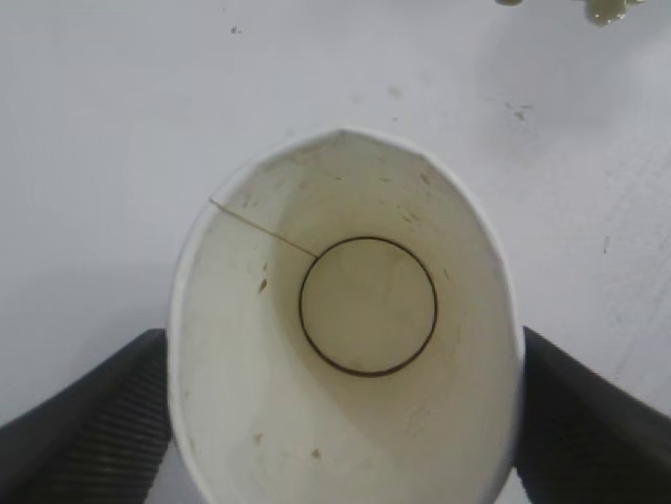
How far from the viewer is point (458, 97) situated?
0.283 metres

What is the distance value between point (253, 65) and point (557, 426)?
234 millimetres

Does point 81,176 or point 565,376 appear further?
point 81,176

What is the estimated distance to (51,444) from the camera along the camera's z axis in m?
0.074

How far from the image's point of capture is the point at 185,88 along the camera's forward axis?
0.284 meters

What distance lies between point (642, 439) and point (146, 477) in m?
0.088

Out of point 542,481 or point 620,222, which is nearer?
point 542,481

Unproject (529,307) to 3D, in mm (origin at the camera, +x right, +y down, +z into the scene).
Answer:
(91, 34, 264)

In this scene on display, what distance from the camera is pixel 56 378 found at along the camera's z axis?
297mm

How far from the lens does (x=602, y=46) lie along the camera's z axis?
0.274 meters

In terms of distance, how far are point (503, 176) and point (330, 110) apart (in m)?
0.094

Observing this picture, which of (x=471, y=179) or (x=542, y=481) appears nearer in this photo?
(x=542, y=481)

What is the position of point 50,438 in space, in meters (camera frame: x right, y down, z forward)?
(-0.041, 0.028, 0.076)

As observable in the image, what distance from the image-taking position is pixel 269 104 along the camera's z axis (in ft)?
0.912

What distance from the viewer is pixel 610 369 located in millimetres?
256

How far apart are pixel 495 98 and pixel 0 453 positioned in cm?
26.2

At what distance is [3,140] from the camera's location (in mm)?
306

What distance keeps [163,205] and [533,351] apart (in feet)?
0.752

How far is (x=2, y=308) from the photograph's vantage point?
12.14 inches

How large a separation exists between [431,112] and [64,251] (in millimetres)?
216

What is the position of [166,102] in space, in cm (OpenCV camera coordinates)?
(-9.2, -7.1, 28.6)
